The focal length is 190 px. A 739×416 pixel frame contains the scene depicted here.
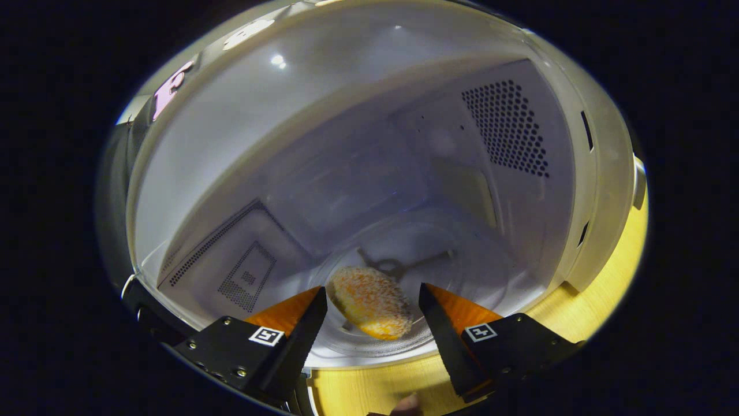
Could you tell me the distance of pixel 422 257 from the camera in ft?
0.722

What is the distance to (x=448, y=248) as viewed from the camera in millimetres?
209

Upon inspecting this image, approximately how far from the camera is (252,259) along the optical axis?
0.224 metres

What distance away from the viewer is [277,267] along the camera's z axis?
26.0 centimetres

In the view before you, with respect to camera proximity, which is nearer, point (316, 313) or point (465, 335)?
point (465, 335)

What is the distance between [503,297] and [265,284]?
28.4 cm

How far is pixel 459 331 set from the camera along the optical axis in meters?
0.069

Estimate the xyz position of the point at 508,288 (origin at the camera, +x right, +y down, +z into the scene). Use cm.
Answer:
(12.0, 7.5, 11.3)

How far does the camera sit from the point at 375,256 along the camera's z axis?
26.4 cm

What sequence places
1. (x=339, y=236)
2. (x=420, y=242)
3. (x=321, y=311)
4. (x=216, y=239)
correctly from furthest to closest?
(x=339, y=236) > (x=420, y=242) > (x=216, y=239) > (x=321, y=311)

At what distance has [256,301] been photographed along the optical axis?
6.79 inches

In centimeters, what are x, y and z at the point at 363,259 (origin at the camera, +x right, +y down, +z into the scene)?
(-1.1, 8.1, 26.9)

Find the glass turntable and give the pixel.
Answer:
[462, 266]

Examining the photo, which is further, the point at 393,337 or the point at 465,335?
the point at 393,337

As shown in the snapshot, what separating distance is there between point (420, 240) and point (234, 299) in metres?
0.257

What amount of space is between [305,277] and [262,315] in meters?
0.196

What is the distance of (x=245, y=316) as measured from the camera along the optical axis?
0.445ft

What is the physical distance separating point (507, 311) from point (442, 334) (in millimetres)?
66
